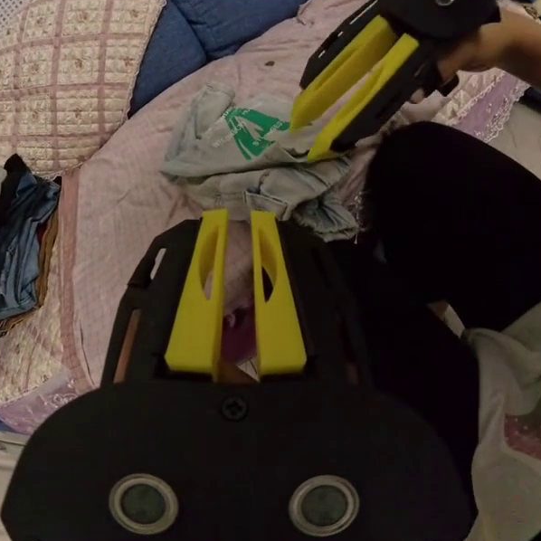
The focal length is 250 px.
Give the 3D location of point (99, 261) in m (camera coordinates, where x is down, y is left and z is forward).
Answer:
(-0.008, 0.829, 1.066)

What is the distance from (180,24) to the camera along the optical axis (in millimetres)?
1374

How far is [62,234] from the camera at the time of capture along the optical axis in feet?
4.279

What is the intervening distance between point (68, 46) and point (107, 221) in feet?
5.227

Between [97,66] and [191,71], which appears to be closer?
[97,66]

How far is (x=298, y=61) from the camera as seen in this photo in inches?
45.65

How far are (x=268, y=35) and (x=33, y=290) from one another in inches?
103.73

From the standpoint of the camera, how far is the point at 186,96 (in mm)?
1485

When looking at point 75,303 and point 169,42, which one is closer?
point 75,303

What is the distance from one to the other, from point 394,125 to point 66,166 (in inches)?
95.13

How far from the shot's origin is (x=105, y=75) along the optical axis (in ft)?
4.283

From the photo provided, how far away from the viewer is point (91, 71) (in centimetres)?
123.3

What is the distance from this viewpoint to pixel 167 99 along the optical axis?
159.9 centimetres

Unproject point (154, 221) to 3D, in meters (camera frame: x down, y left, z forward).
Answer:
(-0.202, 0.505, 1.013)

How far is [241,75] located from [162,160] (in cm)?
81.5

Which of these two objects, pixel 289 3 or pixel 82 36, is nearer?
pixel 82 36

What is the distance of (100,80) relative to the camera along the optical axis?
1311mm

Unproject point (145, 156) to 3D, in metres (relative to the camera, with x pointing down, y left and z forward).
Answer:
(-0.671, 0.766, 1.314)

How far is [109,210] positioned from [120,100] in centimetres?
109.5

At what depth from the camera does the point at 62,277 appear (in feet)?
3.667

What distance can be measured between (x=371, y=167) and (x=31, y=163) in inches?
100.22
